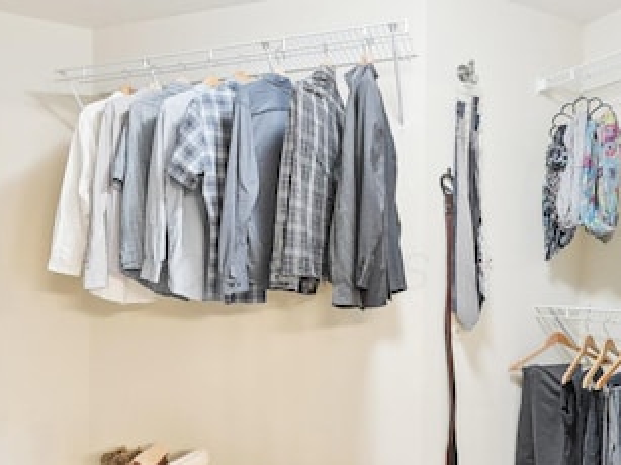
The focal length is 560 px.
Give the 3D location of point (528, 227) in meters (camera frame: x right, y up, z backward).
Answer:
(0.88, 0.01, -2.28)

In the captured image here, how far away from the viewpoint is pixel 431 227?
202 cm

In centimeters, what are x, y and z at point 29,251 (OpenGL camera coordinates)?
(-120, -9, -234)

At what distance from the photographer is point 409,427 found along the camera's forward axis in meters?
1.96

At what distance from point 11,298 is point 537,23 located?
2.47 m

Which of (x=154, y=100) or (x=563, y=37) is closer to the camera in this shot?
(x=154, y=100)

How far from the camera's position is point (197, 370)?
2274 mm

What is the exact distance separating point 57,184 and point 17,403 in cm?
95

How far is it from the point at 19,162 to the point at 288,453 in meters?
1.64

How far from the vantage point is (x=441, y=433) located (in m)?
2.00

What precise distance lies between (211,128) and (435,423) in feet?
4.24

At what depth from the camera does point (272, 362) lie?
2165 millimetres

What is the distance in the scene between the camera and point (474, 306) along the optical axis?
2.02 meters

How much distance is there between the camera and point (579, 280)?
7.96 feet

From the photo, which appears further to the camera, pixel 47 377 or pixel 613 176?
pixel 47 377

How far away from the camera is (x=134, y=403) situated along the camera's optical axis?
2.36 metres

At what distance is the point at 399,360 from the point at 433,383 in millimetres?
148

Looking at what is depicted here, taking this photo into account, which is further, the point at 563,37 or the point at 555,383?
the point at 563,37

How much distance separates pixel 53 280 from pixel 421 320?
5.15ft

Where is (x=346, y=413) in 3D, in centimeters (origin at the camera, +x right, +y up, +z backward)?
(13, -68, -204)

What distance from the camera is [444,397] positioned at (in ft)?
6.59
